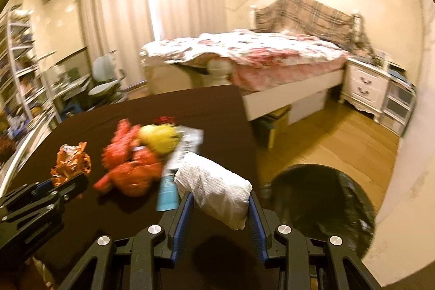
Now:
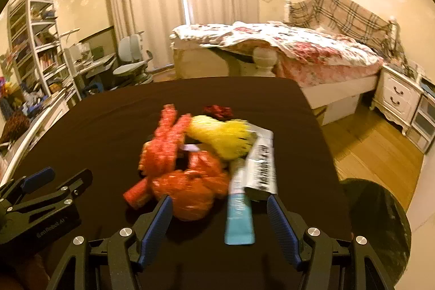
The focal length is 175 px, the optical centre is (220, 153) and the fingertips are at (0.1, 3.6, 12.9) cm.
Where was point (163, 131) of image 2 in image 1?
[118, 138]
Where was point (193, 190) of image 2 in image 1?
[134, 173]
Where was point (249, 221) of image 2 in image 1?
[174, 193]
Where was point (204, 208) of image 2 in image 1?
[143, 186]
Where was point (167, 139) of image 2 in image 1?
[121, 142]
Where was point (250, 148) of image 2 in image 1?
[178, 144]
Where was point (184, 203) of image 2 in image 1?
[128, 183]
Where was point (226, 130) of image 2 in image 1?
[159, 132]
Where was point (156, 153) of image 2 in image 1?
[111, 152]
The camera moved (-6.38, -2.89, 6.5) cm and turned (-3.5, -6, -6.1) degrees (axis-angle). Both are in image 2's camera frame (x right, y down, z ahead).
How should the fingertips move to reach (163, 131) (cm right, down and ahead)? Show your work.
Match in image 1: (118, 138)
Lens distortion: too large to triangulate
Estimated depth ≈ 17.1 cm
Right of the camera ≈ -5.9 cm
Down from the camera ≈ -2.3 cm
From the fingertips = (right, down, depth) − fingertips = (-5.9, -2.3, 17.1) − (0.1, 3.6, 12.9) = (-6.0, -5.9, 4.2) cm
Would closing now pinch that exact spot? no
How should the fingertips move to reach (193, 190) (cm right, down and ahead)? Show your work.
Match in image 1: (134, 173)
Lens distortion: too large to triangulate
Estimated depth ≈ 14.2 cm
Right of the camera = (x − centre x) × depth / focal length = (193 − 220) × 14.2 / 175 = -2.2 cm
Down from the camera = (y − centre y) × depth / focal length = (190 − 153) × 14.2 / 175 = 3.0 cm
From the fingertips = (right, down, depth) − fingertips = (-2.2, 3.0, 14.2) − (0.1, 3.6, 12.9) = (-2.3, -0.6, 1.3) cm
Would closing now pinch that exact spot? maybe
